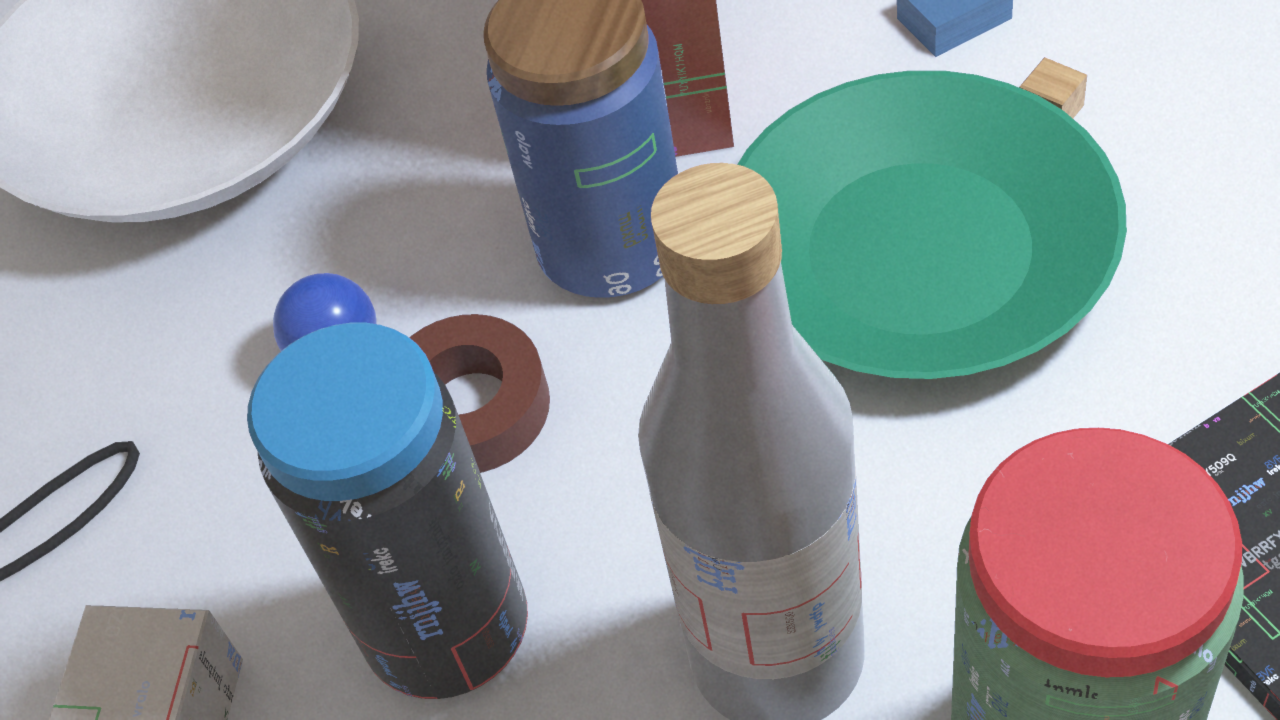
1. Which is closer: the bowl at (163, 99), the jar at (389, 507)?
The jar
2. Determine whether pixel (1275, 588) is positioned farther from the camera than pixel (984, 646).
Yes
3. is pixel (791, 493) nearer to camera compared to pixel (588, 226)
Yes
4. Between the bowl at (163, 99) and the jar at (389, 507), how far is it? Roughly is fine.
14 in
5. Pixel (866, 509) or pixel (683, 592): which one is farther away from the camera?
Pixel (866, 509)
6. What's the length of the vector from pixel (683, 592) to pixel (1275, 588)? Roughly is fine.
8 in
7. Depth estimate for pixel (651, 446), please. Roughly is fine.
19 in
